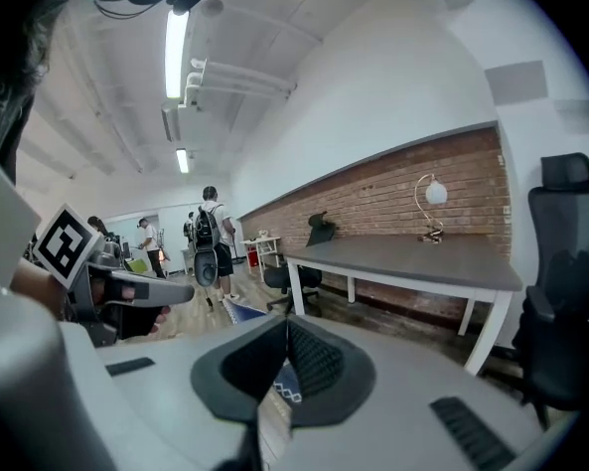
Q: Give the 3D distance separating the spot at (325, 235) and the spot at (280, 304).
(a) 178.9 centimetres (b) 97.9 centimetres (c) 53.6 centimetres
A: (b) 97.9 centimetres
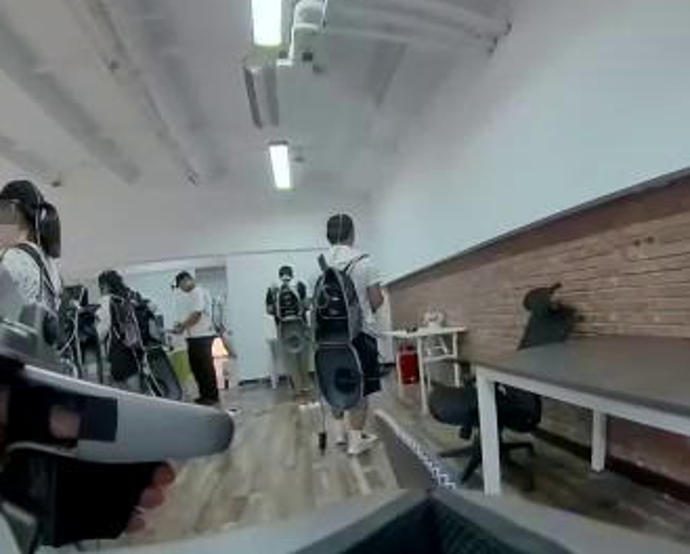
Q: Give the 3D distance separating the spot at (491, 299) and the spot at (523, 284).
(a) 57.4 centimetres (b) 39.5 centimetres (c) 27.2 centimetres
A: (b) 39.5 centimetres
